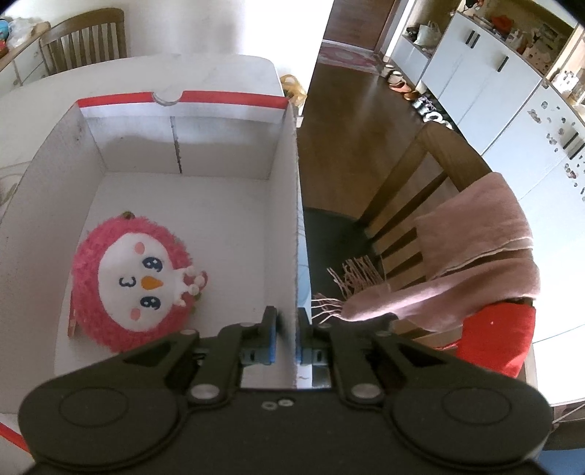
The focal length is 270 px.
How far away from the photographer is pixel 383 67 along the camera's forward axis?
2139 mm

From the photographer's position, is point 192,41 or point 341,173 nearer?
point 192,41

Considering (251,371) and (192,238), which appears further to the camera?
(192,238)

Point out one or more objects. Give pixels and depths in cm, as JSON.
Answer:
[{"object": "pink plush", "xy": [135, 281], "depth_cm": 14.2}, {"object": "box", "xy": [293, 205], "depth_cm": 15.2}]

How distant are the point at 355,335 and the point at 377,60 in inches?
113.84

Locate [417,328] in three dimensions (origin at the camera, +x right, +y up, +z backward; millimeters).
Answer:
(234, -181, -461)

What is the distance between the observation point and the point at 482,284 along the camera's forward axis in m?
0.32

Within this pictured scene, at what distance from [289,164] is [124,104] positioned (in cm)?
15.8

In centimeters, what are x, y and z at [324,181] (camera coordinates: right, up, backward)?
(14.3, 25.6, -130.0)

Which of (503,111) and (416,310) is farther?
(503,111)

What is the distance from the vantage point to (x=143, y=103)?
186 millimetres

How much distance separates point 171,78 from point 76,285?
1.247ft

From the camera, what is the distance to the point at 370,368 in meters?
0.06

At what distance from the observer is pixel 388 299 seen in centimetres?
44.3

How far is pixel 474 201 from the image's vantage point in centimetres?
36.9

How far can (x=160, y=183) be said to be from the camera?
26.4 centimetres

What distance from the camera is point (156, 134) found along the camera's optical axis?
0.720 feet

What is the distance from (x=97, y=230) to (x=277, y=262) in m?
0.13
